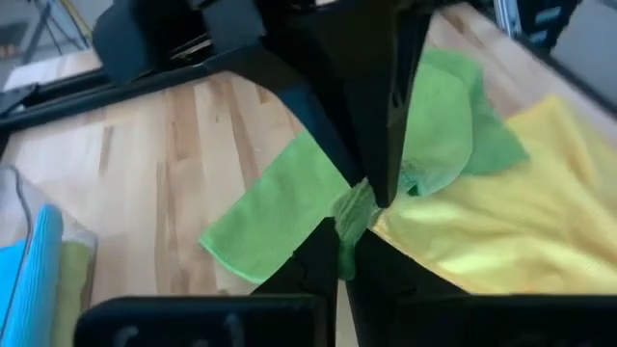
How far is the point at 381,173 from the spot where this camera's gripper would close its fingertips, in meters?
0.03

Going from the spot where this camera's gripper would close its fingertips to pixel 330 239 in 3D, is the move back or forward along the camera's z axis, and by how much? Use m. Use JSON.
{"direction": "back", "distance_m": 0.024}

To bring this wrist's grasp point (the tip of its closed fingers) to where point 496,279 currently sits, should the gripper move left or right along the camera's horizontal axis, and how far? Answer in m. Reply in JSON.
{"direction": "right", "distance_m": 0.143}

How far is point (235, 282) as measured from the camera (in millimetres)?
287

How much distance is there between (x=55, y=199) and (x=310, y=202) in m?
0.31

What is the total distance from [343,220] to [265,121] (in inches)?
12.54

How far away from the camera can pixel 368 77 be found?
91 millimetres

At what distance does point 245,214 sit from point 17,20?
11.546 ft

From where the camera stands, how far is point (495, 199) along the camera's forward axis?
295mm

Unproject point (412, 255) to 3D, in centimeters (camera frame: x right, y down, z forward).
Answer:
(9.0, 7.1, 27.8)

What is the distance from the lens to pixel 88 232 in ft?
1.07

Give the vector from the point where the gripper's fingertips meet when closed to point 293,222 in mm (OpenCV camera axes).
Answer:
(-27, 25, 194)

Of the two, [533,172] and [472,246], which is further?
[533,172]

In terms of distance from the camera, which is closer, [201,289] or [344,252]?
[344,252]

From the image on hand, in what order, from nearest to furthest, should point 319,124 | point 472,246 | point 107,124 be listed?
point 319,124 → point 472,246 → point 107,124

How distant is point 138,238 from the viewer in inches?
12.86

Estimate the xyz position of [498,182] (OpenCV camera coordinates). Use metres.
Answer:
(0.185, 0.006, 0.305)

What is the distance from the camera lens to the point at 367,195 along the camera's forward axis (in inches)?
4.58

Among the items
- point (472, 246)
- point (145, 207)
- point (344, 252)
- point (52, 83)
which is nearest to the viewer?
point (344, 252)

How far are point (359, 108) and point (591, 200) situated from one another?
1.024ft

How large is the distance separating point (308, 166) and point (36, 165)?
1.210 ft

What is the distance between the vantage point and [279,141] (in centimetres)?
37.9

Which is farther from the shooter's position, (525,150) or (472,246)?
(525,150)

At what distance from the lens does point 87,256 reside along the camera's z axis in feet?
1.01

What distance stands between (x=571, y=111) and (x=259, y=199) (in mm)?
359

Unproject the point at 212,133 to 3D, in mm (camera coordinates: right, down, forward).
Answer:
(-127, -55, 401)

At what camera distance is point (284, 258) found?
28.6cm
